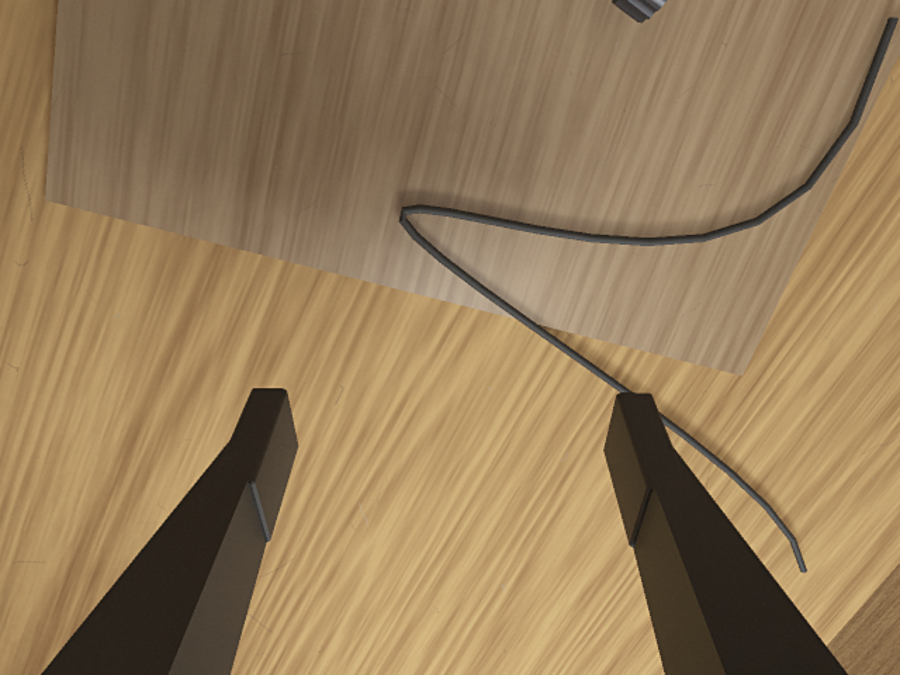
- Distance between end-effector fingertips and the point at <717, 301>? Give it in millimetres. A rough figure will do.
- 156 millimeters.
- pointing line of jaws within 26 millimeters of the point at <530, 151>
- No.
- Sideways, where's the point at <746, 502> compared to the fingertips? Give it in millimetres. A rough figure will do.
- Right 140 millimeters.
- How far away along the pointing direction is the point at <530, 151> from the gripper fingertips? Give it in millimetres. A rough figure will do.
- 114 millimeters.
